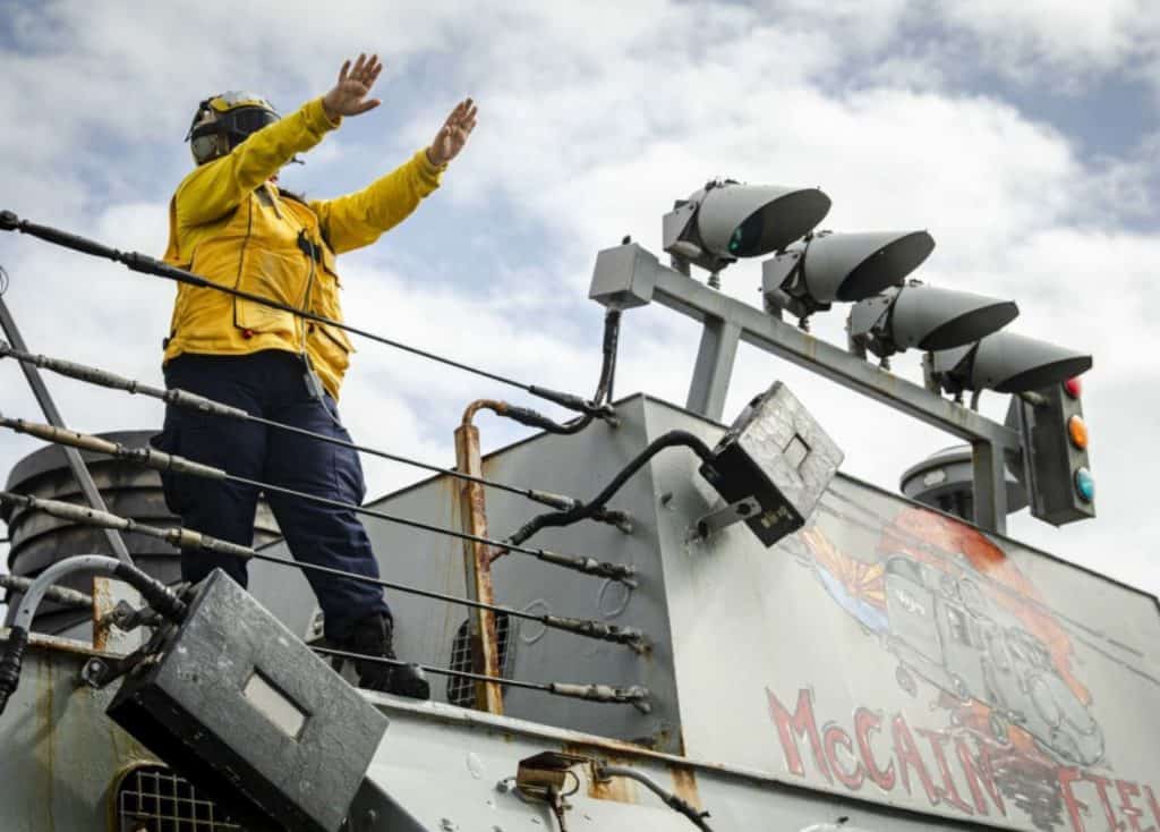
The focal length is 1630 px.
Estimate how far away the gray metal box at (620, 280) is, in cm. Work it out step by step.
Edge pixels: (591, 274), (658, 274)
Actual size ~ 24.0 cm
Size in pixels = 658 - 591 = 67 px
Distance = focal length * actual size / size in pixels = 1630 * 24.0 / 67 = 583.9 cm
